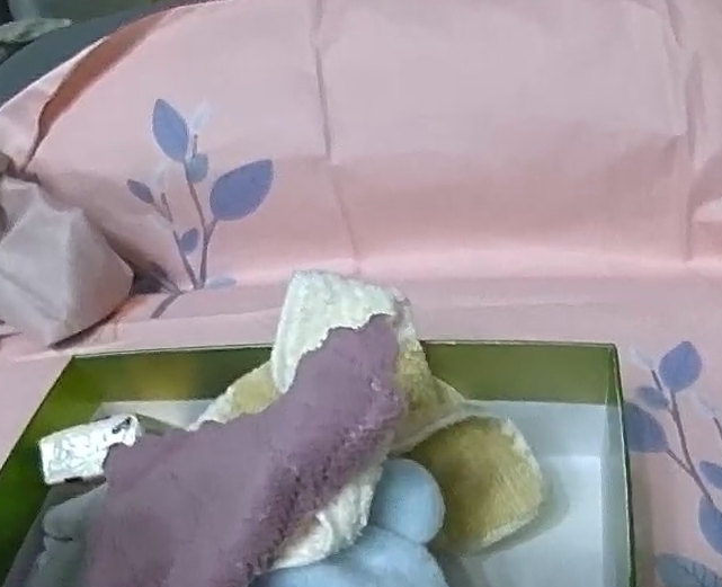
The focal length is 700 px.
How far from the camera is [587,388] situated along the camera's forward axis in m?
0.287

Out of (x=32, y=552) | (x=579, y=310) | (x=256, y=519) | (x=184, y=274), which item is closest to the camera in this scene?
(x=256, y=519)

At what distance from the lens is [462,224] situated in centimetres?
48.3

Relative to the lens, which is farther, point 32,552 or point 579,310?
point 579,310

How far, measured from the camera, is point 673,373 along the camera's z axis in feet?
1.153

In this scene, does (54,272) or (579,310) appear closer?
(579,310)

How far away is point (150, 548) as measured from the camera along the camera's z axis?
20.1 centimetres

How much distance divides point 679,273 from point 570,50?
0.171 metres

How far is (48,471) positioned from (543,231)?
0.349m

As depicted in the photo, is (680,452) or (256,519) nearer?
(256,519)

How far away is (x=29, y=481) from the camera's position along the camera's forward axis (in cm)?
29.2

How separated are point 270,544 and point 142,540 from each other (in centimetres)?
4.9

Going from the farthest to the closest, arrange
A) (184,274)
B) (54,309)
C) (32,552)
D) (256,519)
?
(184,274), (54,309), (32,552), (256,519)

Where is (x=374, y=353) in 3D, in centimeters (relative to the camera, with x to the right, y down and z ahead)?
(0.4, 1.6, 19.2)

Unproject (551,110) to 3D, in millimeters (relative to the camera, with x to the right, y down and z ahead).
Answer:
(122, -126, 441)

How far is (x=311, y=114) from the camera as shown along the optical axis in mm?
473

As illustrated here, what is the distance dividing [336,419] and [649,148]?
34.2 centimetres

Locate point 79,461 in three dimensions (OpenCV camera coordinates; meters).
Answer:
(-0.123, 0.067, 0.280)

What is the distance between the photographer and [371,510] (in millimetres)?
216

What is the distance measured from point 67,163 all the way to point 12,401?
7.62 inches

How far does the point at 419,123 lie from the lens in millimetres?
460

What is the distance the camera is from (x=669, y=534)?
0.880 ft

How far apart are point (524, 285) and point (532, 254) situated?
0.127 feet
